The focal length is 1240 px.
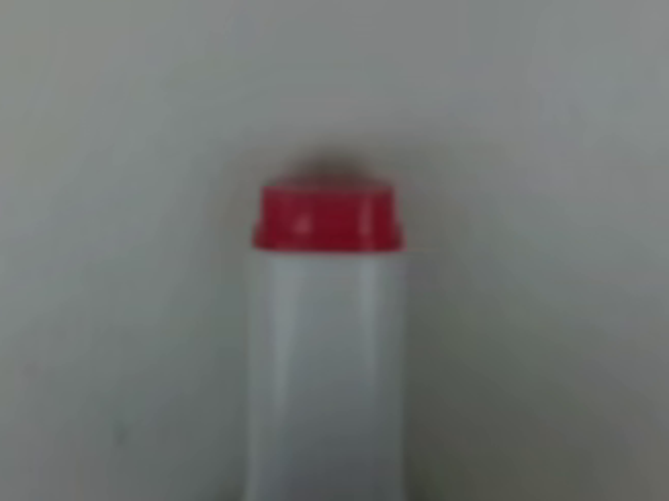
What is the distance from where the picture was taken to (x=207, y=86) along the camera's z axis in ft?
0.394

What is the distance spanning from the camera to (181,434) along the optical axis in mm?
126

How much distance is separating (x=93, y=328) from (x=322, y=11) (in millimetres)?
39

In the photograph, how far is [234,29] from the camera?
0.119m

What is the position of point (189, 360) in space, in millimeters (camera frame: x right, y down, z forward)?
(-15, 11, 125)

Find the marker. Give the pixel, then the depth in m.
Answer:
(322, 387), 0.103 m

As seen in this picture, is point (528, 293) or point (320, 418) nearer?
point (320, 418)

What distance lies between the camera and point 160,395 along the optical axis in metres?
0.126

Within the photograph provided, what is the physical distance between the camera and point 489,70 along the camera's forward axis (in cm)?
12.0

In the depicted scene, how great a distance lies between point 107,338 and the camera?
0.124 metres

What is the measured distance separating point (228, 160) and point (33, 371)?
0.029 meters

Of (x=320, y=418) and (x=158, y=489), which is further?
(x=158, y=489)

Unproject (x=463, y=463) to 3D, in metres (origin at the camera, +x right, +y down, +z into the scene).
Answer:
(0.013, 0.022, 0.127)

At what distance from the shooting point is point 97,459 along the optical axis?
12.7 centimetres

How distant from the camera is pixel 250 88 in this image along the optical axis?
0.394 feet

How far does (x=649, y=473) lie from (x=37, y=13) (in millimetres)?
76

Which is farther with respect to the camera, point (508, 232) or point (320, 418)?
point (508, 232)
